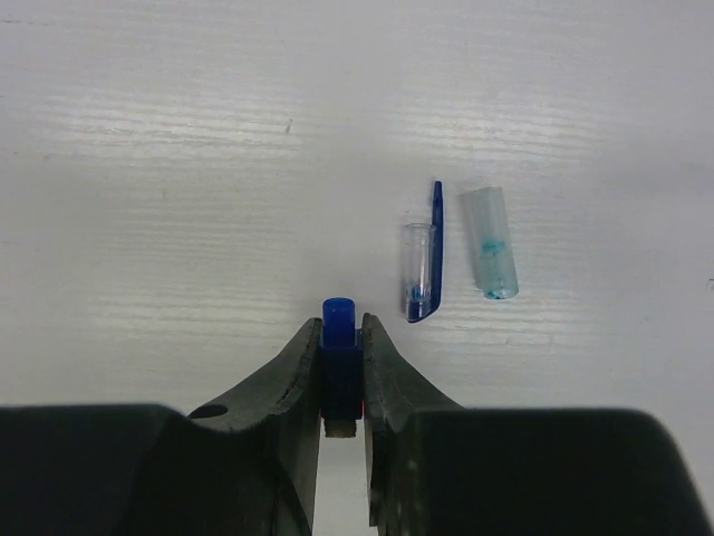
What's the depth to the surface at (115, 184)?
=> Roughly 15.4cm.
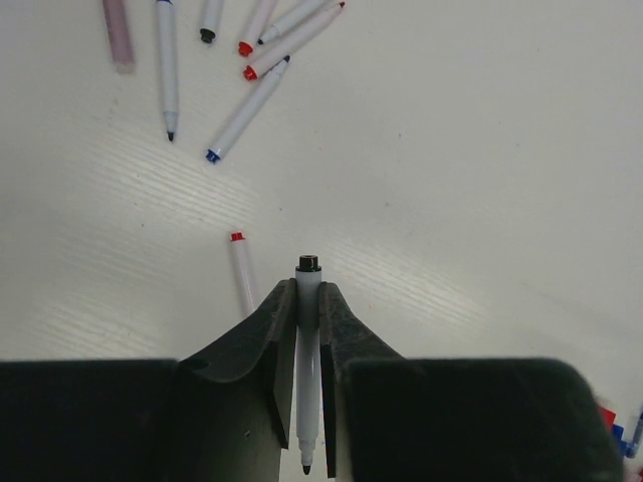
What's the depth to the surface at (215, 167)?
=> Roughly 25.2cm.
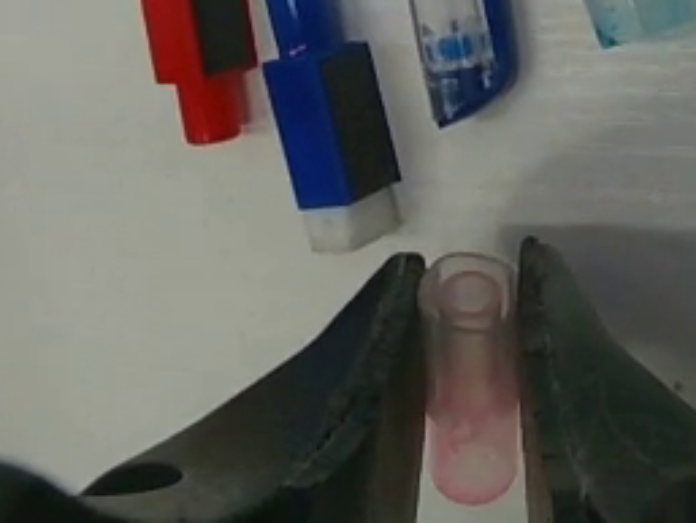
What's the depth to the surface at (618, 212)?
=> Roughly 14.0cm.
